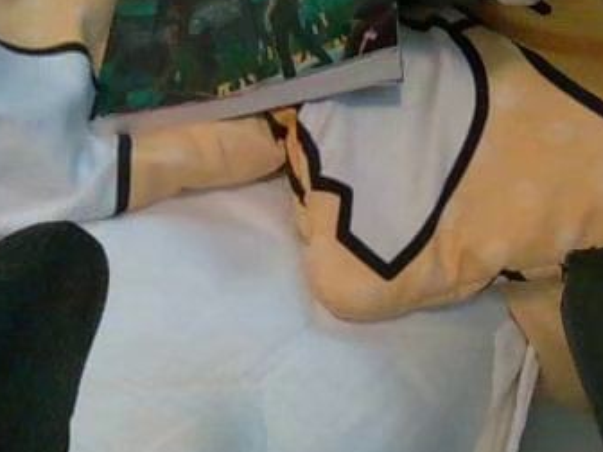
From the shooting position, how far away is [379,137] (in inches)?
12.07

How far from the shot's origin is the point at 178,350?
287mm

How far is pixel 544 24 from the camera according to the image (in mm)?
316

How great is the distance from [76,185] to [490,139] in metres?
0.172

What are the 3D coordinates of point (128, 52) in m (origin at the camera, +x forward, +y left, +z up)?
(0.337, 0.081, 0.080)

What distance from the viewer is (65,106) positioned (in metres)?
0.301

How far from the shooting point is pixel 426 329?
1.021 feet

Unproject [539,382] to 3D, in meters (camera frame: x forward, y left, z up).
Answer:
(0.369, -0.117, -0.078)

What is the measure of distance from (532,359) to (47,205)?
227 millimetres

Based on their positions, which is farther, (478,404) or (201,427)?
(478,404)

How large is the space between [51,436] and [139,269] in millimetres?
223

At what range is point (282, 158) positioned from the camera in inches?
12.62

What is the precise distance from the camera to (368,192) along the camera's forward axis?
301 mm

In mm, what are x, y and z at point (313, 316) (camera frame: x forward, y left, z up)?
(301, -5, -37)

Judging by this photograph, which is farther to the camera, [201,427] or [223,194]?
[223,194]

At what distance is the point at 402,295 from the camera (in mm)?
294

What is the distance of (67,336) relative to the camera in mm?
87

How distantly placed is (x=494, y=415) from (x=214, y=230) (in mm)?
146

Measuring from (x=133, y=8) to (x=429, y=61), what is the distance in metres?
0.147

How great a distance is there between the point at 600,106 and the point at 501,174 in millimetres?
48
